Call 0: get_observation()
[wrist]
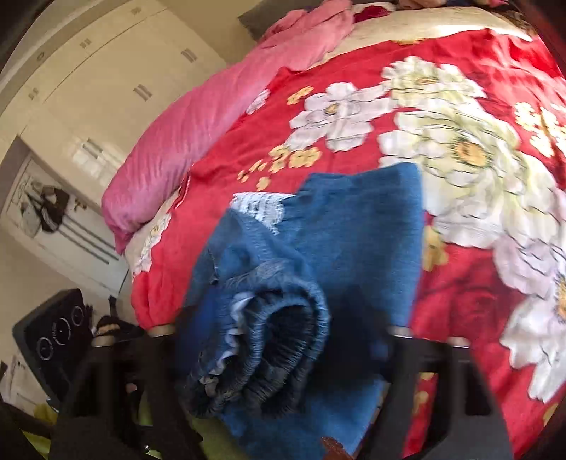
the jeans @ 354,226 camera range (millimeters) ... 135
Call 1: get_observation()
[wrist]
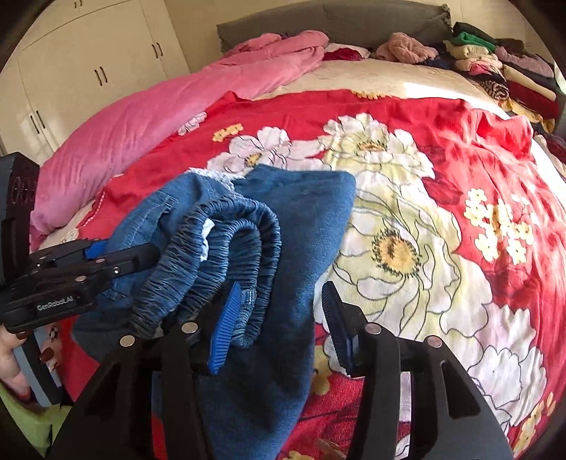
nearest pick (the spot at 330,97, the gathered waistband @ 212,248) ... gathered waistband @ 212,248
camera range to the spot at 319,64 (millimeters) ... 933
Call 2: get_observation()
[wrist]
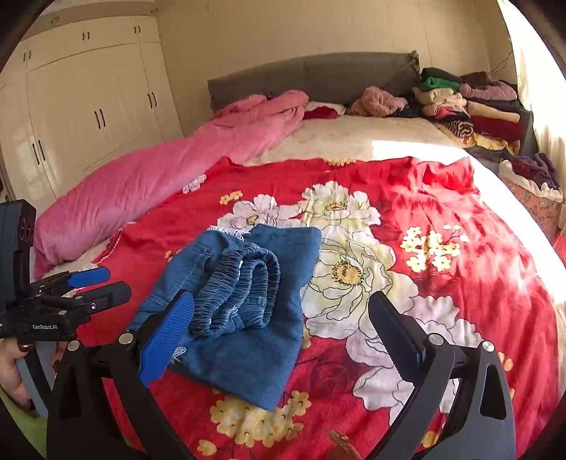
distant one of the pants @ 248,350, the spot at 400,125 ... spot at 400,125
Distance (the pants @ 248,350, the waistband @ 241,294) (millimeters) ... 58
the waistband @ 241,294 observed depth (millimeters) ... 210
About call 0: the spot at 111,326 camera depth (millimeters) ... 805
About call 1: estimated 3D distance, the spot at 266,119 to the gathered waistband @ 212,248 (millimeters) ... 260
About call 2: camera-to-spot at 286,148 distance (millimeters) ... 858
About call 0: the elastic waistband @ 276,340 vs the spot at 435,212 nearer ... elastic waistband @ 276,340
